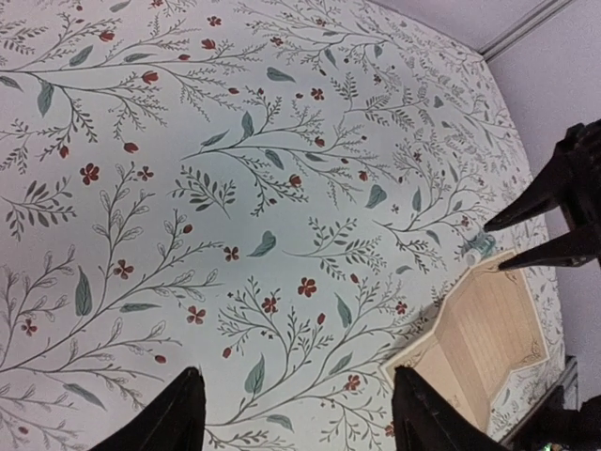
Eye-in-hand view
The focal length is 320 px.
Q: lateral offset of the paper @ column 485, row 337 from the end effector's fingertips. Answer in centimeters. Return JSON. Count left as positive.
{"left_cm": -23.6}
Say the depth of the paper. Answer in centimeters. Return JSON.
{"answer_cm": 34.2}
